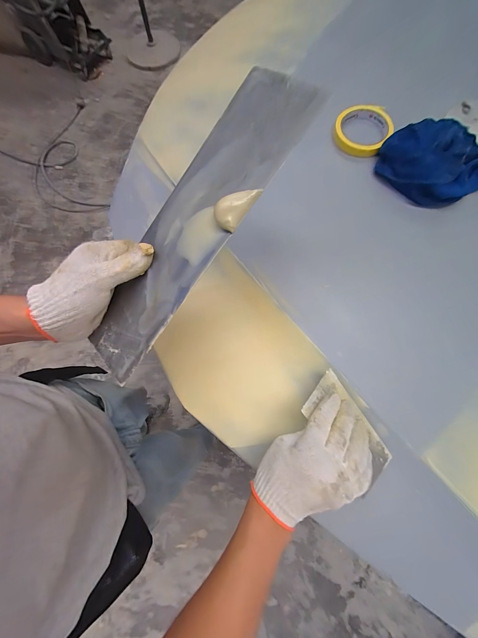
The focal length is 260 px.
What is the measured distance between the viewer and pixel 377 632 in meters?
1.060

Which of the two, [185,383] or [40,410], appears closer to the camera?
[40,410]

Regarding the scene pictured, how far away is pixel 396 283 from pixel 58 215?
1859 millimetres

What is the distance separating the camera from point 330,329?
1.867 feet

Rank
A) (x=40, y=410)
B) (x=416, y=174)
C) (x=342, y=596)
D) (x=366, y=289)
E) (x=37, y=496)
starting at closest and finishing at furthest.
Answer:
(x=37, y=496)
(x=40, y=410)
(x=416, y=174)
(x=366, y=289)
(x=342, y=596)

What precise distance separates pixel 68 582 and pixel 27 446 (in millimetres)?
184

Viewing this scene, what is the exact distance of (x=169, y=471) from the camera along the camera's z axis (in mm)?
607

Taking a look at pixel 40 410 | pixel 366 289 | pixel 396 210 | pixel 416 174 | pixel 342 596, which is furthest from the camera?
pixel 342 596

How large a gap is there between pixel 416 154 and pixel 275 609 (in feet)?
5.347

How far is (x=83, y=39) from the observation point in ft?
5.834

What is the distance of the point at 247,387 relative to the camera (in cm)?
41.2

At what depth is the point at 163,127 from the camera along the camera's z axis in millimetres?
539

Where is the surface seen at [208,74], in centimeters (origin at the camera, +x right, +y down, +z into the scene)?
(-6.2, -50.1, 53.5)

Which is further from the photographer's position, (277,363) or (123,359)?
(277,363)

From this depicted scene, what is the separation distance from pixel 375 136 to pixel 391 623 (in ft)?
5.667

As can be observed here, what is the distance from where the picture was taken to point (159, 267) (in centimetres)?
28.2

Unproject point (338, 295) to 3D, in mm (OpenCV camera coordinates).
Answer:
(206, -49, 539)

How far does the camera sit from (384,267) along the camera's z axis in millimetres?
492

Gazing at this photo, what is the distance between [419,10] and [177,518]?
5.613 ft

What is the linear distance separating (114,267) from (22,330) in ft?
0.370

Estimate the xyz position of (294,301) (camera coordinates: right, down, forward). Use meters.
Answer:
(0.120, -0.039, 0.561)

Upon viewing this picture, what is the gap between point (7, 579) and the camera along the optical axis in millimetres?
208

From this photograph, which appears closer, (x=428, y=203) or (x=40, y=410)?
(x=40, y=410)
